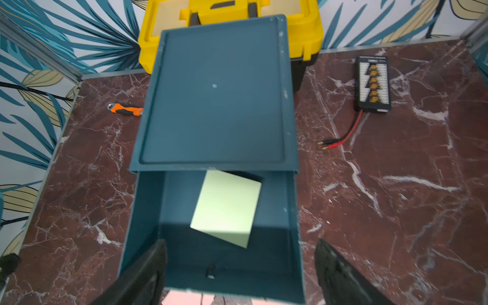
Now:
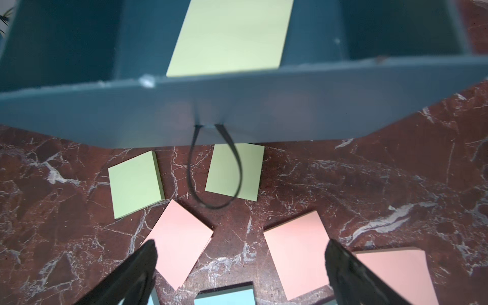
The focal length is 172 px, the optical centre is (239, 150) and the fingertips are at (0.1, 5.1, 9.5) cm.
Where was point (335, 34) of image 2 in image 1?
[284, 205]
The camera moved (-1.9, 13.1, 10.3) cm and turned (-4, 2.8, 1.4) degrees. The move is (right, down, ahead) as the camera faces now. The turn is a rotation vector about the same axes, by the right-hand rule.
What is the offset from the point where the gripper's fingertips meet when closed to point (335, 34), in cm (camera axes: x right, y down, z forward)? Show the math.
Match in image 1: (284, 205)
Lens distortion: small, but non-square pixels can throw off triangulation
Depth by eye ≈ 12.6 cm
Right of the camera ≈ 7.1 cm
Down from the camera ≈ -7.9 cm
Offset = (right, down, depth) − fingertips = (7.1, -7.9, 12.6) − (0.1, 5.1, 9.5) = (7.0, -13.0, 3.1) cm
Between the fingers? no
